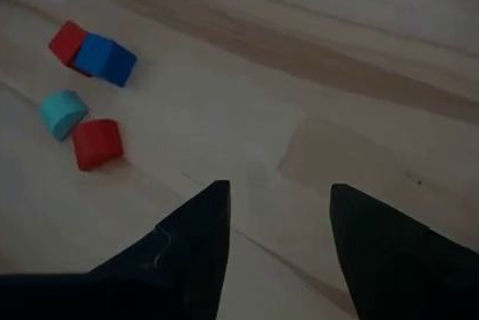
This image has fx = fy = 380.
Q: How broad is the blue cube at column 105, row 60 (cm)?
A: 4cm
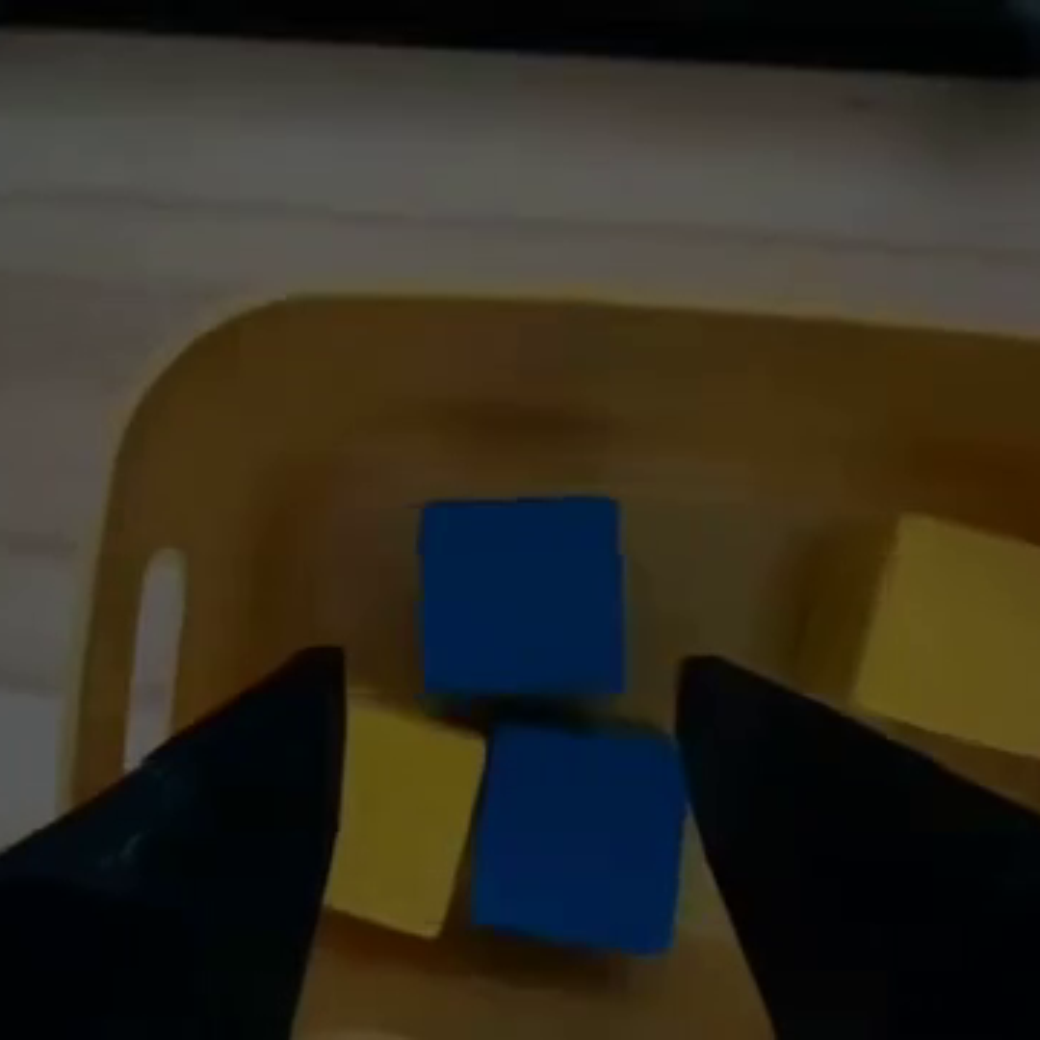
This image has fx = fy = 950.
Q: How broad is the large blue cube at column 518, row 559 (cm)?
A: 3cm
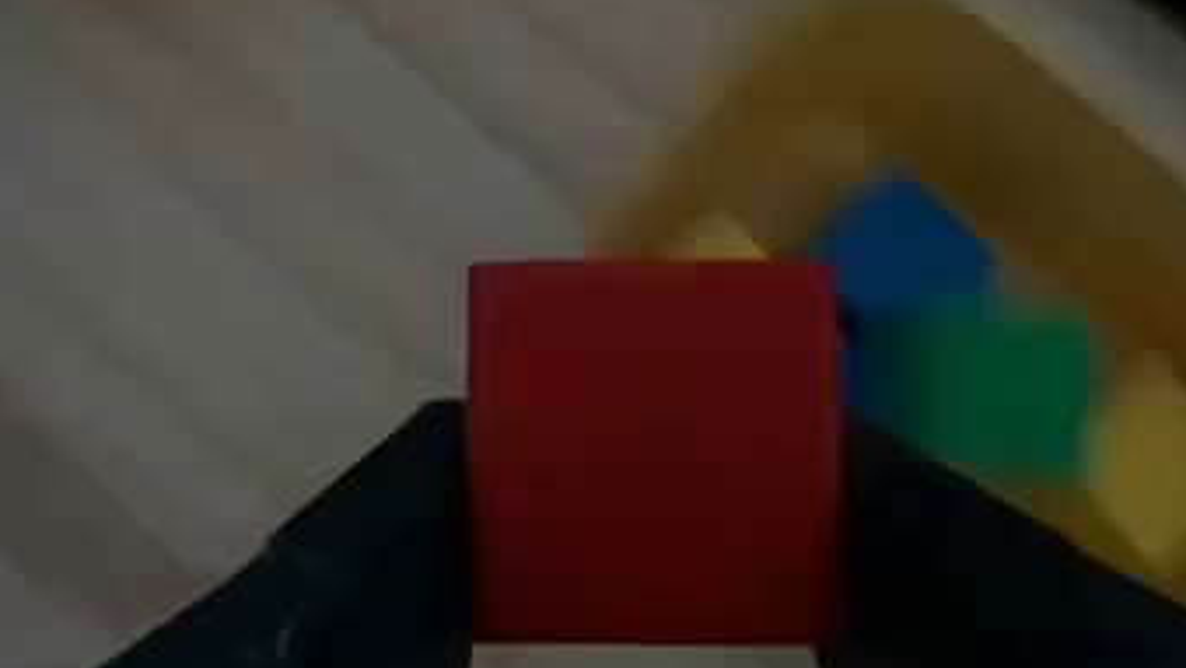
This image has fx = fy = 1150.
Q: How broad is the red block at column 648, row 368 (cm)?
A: 3cm
